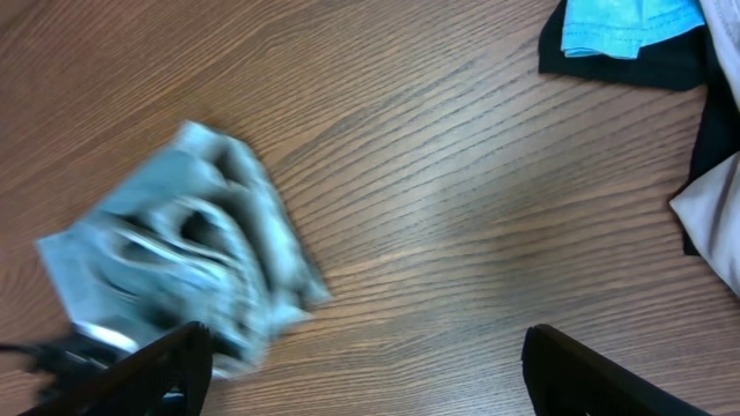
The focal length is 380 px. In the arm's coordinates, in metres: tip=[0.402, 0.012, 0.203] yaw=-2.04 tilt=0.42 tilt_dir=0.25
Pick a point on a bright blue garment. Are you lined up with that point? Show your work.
Bright blue garment: pixel (624, 24)
Going straight down, the gripper lands at: (443, 222)
Offset right in the image ≈ 0.108 m
Offset up in the image ≈ 0.131 m
Image right, in the arm's axes = (cos(yaw), sin(yaw)) = (cos(-2.04), sin(-2.04)) = (-0.452, -0.892)
Image up, in the arm's axes = (-sin(yaw), cos(yaw)) = (0.892, -0.452)
Move = offset right × image right + offset up × image up = 0.108 × (-0.452, -0.892) + 0.131 × (0.892, -0.452) = (0.068, -0.156) m
Goal = tip + move = (0.402, 0.012) + (0.068, -0.156) = (0.470, -0.144) m
Distance to move = √(0.068² + (-0.156)²) = 0.170 m
Lined up (within 0.02 m)? 0.170 ≥ 0.02, so no
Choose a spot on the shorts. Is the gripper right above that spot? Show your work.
Shorts: pixel (186, 254)
Going straight down, the gripper lands at: (443, 222)
Offset right in the image ≈ -0.214 m
Offset up in the image ≈ -0.035 m
Image right, in the arm's axes = (cos(yaw), sin(yaw)) = (cos(-2.04), sin(-2.04)) = (-0.452, -0.892)
Image up, in the arm's axes = (-sin(yaw), cos(yaw)) = (0.892, -0.452)
Move = offset right × image right + offset up × image up = -0.214 × (-0.452, -0.892) + (-0.035) × (0.892, -0.452) = (0.066, 0.207) m
Goal = tip + move = (0.402, 0.012) + (0.066, 0.207) = (0.468, 0.219) m
Distance to move = √(0.066² + 0.207²) = 0.217 m
Lined up (within 0.02 m)? 0.217 ≥ 0.02, so no
